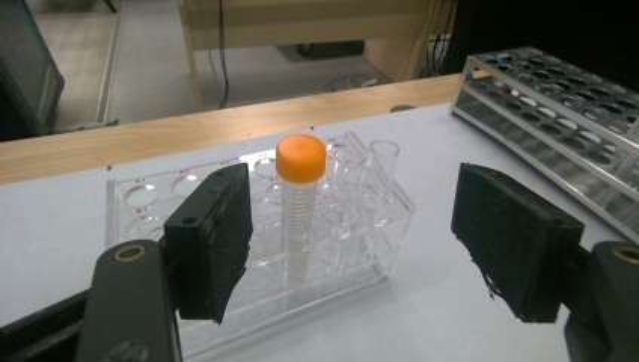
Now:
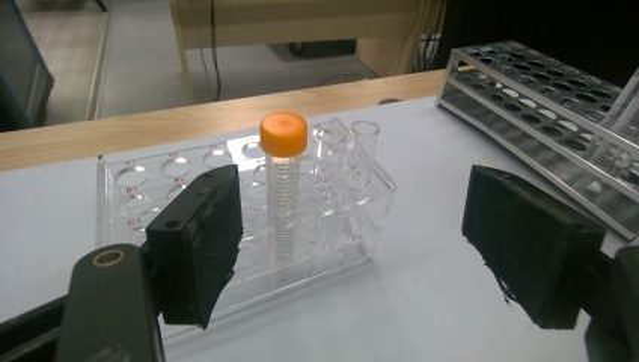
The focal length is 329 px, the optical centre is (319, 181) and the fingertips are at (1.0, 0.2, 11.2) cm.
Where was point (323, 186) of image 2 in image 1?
[339, 206]
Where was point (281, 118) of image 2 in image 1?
[298, 142]
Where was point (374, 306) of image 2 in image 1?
[390, 329]
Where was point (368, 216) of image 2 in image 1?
[384, 235]
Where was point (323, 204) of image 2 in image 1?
[339, 226]
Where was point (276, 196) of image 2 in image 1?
[291, 220]
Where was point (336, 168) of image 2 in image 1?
[353, 187]
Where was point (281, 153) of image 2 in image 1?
[298, 179]
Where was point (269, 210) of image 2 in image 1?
[283, 233]
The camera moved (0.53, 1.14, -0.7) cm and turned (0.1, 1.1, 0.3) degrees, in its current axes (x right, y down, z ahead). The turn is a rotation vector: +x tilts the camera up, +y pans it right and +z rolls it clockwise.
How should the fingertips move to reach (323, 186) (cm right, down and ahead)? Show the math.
Same point in image 1: (339, 206)
Lens distortion: small
Without the rotation = (339, 206) rotated by (-0.1, -1.1, -0.3) degrees = (333, 206)
Disparity in y = 206 - 186 = 20 px
Pixels from centre = 206 - 181 = 25 px
Depth = (focal length * move down - pixels from centre * move ahead) / disparity = (329 * 1.14 - 25 * (-0.7)) / 20 = (375.06 - (-17.5)) / 20 = 392.56 / 20 = 19.6 cm
Right of the camera = (x - centre x) * depth / focal length = (323 - 319) * 19.6 / 329 = 0.2 cm
Down from the camera = (y - centre y) * depth / focal length = (186 - 181) * 19.6 / 329 = 0.3 cm
From the fingertips = (right, down, depth) - fingertips = (0.2, 0.3, 19.6) - (1.0, 0.2, 11.2) = (-0.8, 0.1, 8.4) cm
Would closing now pinch that exact spot? no
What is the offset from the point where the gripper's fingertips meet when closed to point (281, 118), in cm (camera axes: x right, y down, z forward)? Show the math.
Same point in image 1: (298, 142)
Lens distortion: small
Without the rotation = (298, 142) rotated by (-0.1, -1.1, -0.3) degrees = (291, 143)
Disparity in y = 143 - 118 = 25 px
Pixels from centre = 143 - 181 = -38 px
Depth = (focal length * move down - pixels from centre * move ahead) / disparity = (329 * 1.14 - (-38) * (-0.7)) / 25 = (375.06 - 26.6) / 25 = 348.46 / 25 = 13.9 cm
Right of the camera = (x - centre x) * depth / focal length = (281 - 319) * 13.9 / 329 = -1.6 cm
Down from the camera = (y - centre y) * depth / focal length = (118 - 181) * 13.9 / 329 = -2.7 cm
From the fingertips = (right, down, depth) - fingertips = (-1.6, -2.7, 13.9) - (1.0, 0.2, 11.2) = (-2.6, -2.9, 2.7) cm
Would closing now pinch that exact spot? no
